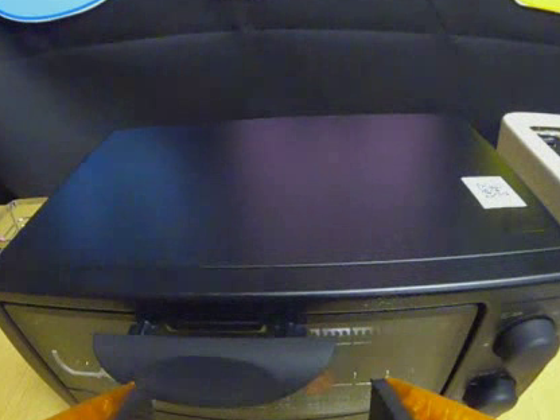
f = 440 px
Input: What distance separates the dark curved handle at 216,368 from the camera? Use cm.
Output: That's 15.2 cm.
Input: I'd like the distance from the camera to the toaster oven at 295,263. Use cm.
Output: Around 19.4 cm.
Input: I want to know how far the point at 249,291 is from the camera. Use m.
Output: 0.180 m or so.
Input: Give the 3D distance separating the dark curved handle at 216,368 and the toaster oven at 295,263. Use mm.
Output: Looks like 65 mm.
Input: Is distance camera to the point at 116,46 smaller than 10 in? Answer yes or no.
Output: No.
